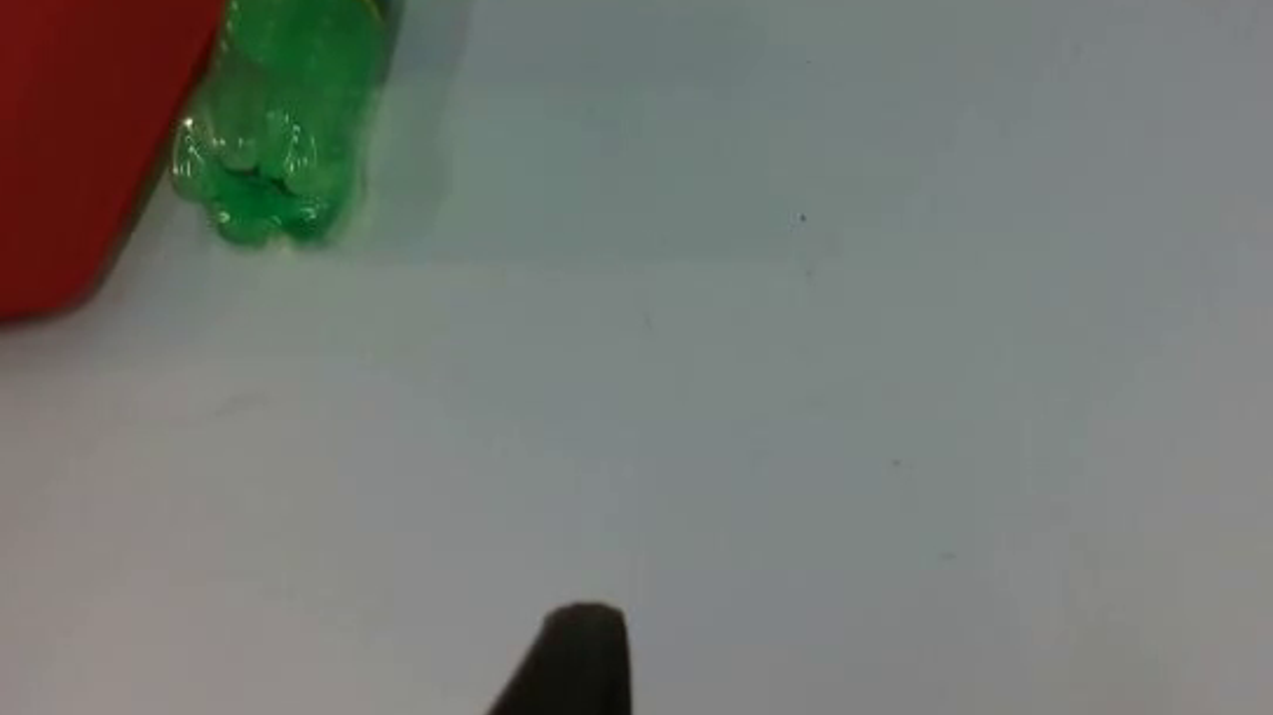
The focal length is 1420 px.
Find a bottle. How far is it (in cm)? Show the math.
Pixel: (289, 62)
Endpoints: (229, 7), (390, 48)
Apparent size = √((390 − 229)² + (48 − 7)²) = 166 px
Real size ≈ 6.4 cm
Depth = focal length × real size / apparent size = 1420 × 6.4 / 166 = 54.7 cm
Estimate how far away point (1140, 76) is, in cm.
58.0
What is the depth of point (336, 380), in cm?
49.3
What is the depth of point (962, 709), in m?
0.408
